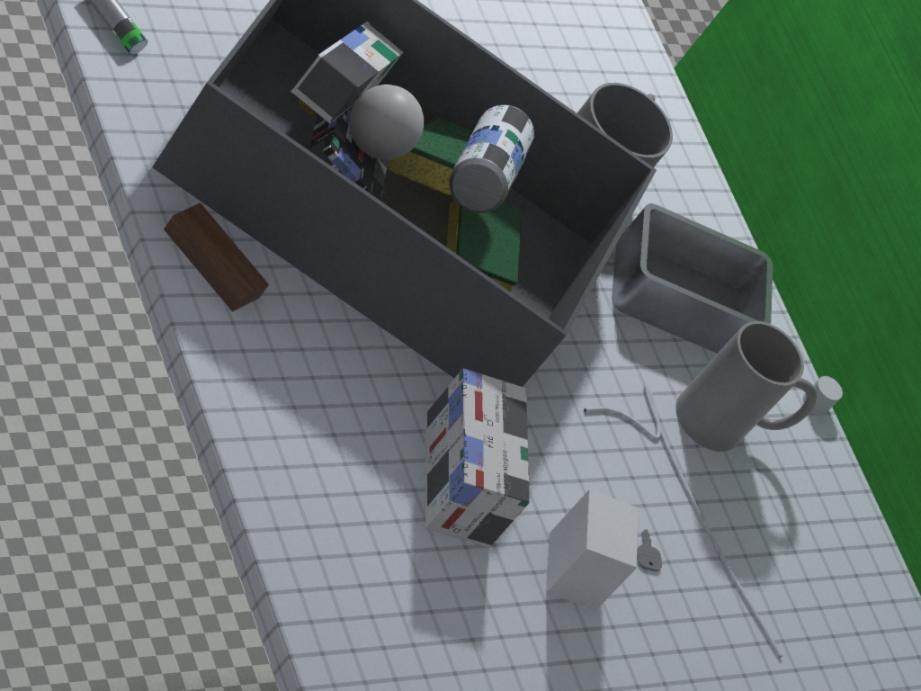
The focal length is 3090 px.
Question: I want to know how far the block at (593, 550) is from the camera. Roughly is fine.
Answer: 9 ft.

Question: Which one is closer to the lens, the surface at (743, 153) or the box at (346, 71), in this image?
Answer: The box at (346, 71).

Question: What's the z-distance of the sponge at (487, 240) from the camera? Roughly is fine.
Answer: 9 ft.

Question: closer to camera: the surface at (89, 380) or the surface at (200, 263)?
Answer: The surface at (200, 263).

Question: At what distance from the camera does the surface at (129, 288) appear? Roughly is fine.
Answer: 12 ft.

